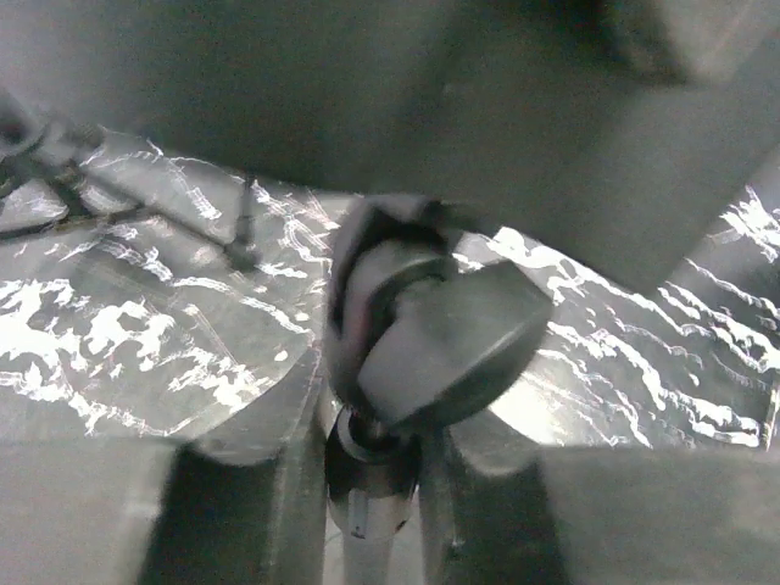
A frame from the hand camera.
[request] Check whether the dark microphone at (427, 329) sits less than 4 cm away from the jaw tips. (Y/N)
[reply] N
